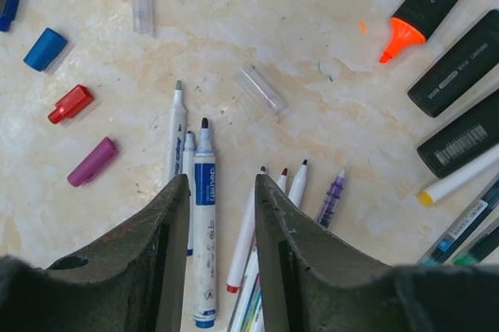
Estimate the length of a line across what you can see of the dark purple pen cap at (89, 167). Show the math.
True span ≈ 4.2 cm
Edge pixels: (73, 185), (113, 144)
Span in pixels = √((113 - 73)² + (185 - 144)²) = 57 px
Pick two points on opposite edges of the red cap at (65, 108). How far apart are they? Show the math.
True span ≈ 3.5 cm
Edge pixels: (51, 121), (87, 90)
Span in pixels = √((87 - 51)² + (121 - 90)²) = 48 px
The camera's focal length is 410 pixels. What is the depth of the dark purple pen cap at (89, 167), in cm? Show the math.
Distance from the camera = focal length × true span / span in pixels = 410 × 4.2 / 57 = 30.2 cm
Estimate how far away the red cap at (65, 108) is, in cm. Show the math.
Distance from the camera = focal length × true span / span in pixels = 410 × 3.5 / 48 = 29.9 cm
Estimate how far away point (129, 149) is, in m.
0.297
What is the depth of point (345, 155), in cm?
27.5
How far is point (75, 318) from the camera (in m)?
0.046
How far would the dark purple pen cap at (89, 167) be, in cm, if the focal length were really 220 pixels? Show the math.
Distance from the camera = focal length × true span / span in pixels = 220 × 4.2 / 57 = 16.2 cm
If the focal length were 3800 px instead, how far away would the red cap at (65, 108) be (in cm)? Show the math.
Distance from the camera = focal length × true span / span in pixels = 3800 × 3.5 / 48 = 277.1 cm
